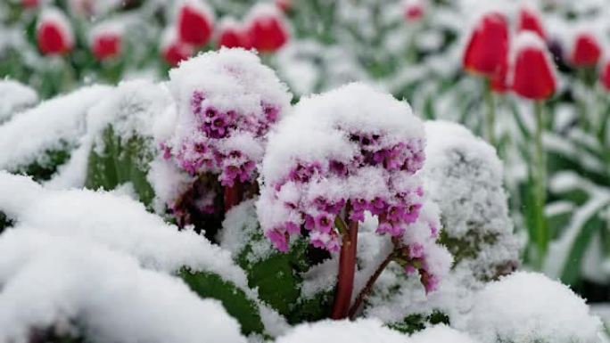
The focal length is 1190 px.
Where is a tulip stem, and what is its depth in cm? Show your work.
Pixel: (539, 184)
Endpoints: (538, 101), (541, 266)
Span in pixels = √((541 − 538)² + (266 − 101)²) = 165 px
Actual span ≈ 17.7 cm
Depth = focal length × actual span ÷ span in pixels = 1190 × 17.7 ÷ 165 = 127.7 cm
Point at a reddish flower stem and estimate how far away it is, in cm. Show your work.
Pixel: (345, 269)
Endpoints: (341, 318), (348, 205)
Span in pixels = √((348 − 341)² + (318 − 205)²) = 113 px
Actual span ≈ 6.5 cm
Depth = focal length × actual span ÷ span in pixels = 1190 × 6.5 ÷ 113 = 68.5 cm
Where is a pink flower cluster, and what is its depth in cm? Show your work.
Pixel: (347, 192)
Endpoints: (267, 228), (422, 164)
Span in pixels = √((422 − 267)² + (228 − 164)²) = 168 px
Actual span ≈ 9.1 cm
Depth = focal length × actual span ÷ span in pixels = 1190 × 9.1 ÷ 168 = 64.5 cm
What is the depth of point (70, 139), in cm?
87.9
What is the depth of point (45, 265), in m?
0.527
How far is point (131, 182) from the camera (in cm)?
81.1
